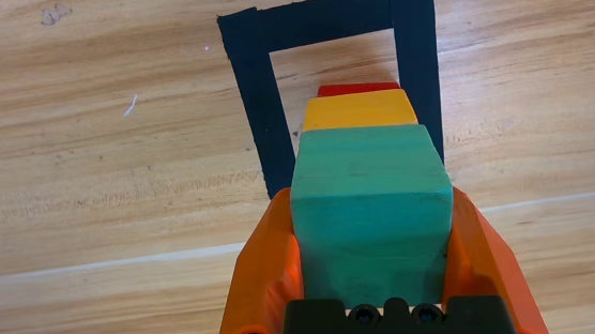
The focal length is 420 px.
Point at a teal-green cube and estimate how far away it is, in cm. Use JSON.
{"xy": [371, 187], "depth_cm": 11.8}
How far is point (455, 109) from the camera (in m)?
0.22
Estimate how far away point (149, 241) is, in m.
0.26
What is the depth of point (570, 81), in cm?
21.3
